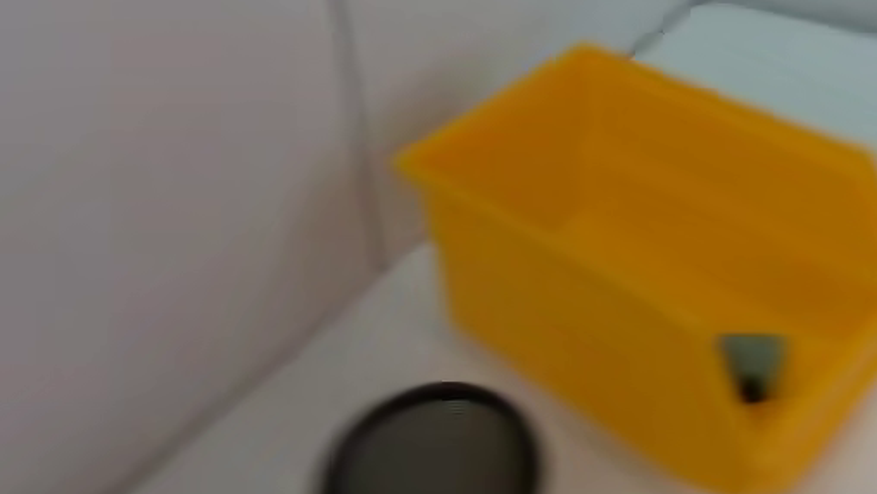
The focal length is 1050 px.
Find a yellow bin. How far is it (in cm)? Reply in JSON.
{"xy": [627, 218], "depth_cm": 62.3}
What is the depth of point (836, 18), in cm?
84.2
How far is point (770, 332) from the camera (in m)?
0.558
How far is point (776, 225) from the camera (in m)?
0.543
